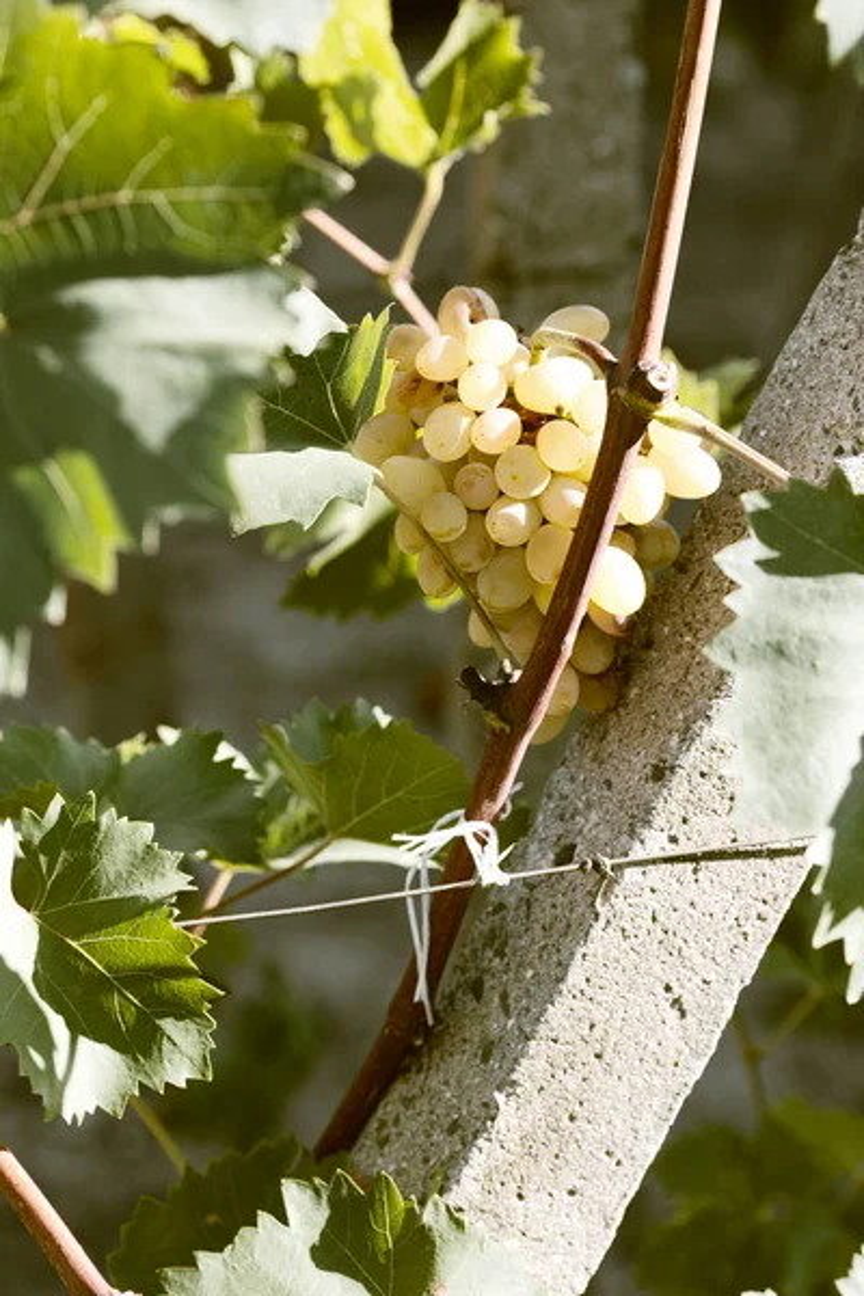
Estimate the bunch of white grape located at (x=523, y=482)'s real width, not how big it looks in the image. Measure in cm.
9.3 cm
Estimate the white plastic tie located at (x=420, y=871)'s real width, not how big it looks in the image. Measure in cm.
4.0 cm
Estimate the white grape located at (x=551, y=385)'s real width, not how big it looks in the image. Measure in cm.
1.7 cm
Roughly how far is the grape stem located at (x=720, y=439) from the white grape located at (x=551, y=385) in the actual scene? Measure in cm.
6.2 cm
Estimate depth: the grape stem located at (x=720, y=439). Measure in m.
0.697 m
